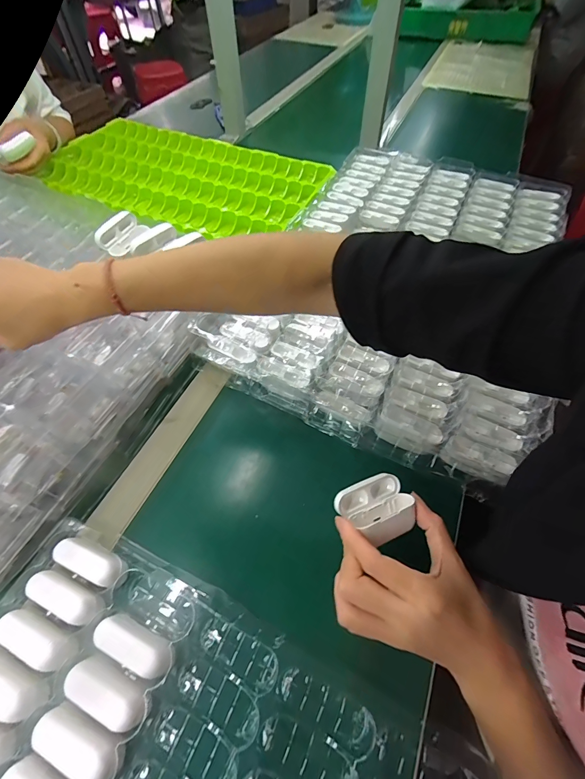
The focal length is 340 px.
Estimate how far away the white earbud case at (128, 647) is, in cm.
27.0
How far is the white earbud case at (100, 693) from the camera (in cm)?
25.7
